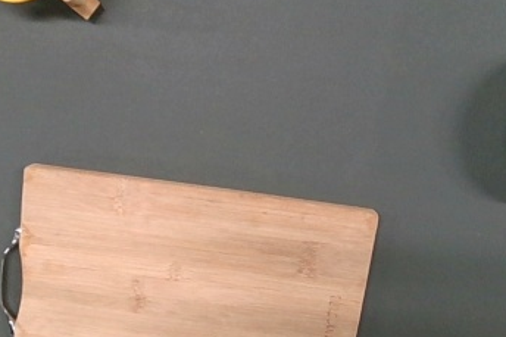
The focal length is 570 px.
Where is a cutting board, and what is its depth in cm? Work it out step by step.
Location: (181, 302)
Endpoints: (22, 280), (357, 325)
Span in the image = √((357 − 22)² + (325 − 280)²) = 338 px
Real span ≈ 32.6 cm
Depth = focal length × real span / span in the image = 570 × 32.6 / 338 = 55.0 cm
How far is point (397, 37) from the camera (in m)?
0.508
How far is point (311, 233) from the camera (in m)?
0.529
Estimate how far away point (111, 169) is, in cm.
53.8
